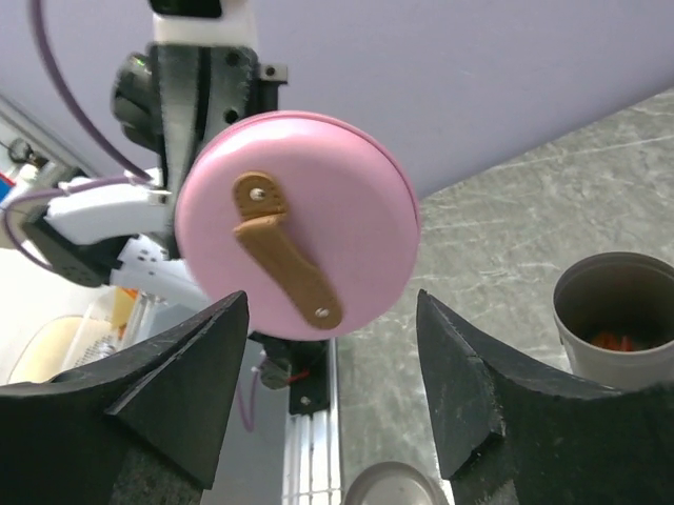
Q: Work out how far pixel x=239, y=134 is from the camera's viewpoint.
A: From where the picture was taken, pixel x=239, y=134 is about 16.3 centimeters away.
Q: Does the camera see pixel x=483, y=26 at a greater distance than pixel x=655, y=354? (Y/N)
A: Y
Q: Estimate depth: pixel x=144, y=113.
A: The distance from the camera to pixel x=144, y=113 is 30.7 centimeters.
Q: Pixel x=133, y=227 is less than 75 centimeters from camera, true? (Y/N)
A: Y
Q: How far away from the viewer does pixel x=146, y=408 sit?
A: The camera is separated from pixel x=146, y=408 by 7.6 centimeters.
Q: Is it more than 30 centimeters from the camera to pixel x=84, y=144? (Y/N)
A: Y
